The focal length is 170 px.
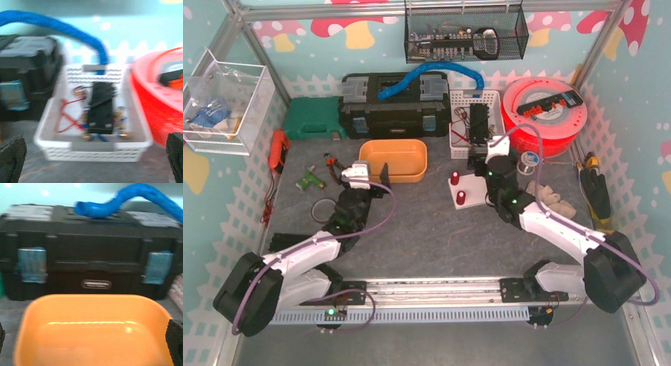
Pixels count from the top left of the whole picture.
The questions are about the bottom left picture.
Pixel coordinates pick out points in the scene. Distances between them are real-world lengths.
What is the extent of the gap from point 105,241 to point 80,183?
237mm

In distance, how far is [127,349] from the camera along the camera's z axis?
30.9cm

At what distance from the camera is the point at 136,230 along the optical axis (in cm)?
34.7

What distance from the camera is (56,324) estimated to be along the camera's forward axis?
13.42 inches

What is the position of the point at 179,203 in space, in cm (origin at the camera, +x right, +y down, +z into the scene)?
(26.9, -21.6, 53.3)

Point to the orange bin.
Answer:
(93,336)

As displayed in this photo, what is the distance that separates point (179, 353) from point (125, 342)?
0.25 metres

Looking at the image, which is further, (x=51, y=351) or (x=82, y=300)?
(x=82, y=300)

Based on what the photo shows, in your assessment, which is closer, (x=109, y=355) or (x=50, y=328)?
(x=109, y=355)

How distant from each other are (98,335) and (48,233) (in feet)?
0.70

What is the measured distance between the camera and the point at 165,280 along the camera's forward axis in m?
0.40

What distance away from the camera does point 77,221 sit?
343 millimetres

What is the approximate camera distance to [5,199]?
1.530ft

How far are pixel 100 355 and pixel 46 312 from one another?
0.13 meters

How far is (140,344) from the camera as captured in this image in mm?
318

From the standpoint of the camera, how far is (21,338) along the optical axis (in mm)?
235

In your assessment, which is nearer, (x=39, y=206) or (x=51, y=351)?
(x=51, y=351)

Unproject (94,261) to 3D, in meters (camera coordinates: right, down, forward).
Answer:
(0.006, -0.027, 0.352)
